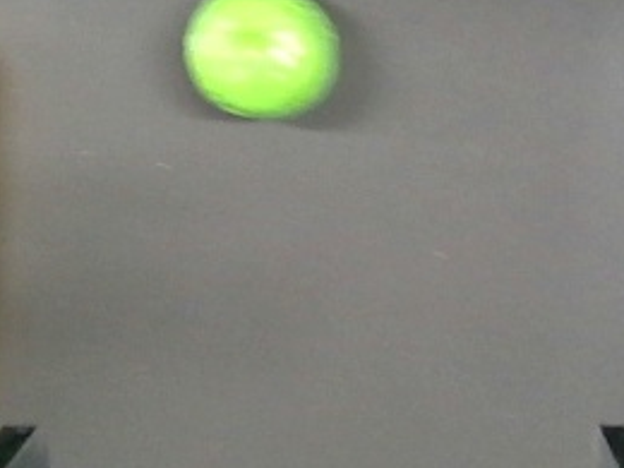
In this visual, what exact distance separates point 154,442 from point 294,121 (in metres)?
0.211

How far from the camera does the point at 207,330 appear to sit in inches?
21.92

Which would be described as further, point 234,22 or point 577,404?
point 577,404

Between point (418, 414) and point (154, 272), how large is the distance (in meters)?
0.176

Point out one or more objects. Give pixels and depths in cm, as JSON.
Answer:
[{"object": "apple", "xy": [265, 46], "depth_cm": 44.4}]

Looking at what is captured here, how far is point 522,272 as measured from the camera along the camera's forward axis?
0.536 meters

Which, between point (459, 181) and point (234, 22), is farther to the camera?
point (459, 181)

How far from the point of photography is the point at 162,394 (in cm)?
56.8

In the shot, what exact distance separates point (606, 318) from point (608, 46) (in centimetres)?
15.7

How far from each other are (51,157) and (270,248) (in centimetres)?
13.5

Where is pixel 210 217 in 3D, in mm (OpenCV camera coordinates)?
(-58, -11, 540)

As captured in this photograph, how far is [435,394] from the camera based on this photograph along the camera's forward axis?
1.829 ft

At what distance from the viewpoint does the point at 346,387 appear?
56.0cm

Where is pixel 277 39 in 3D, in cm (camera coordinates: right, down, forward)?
(-1.7, -9.5, 44.5)

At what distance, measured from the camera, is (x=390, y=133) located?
1.713 ft

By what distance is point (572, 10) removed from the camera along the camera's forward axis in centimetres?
49.9

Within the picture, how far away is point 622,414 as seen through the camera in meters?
0.553

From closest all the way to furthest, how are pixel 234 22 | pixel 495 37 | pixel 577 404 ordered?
pixel 234 22 → pixel 495 37 → pixel 577 404
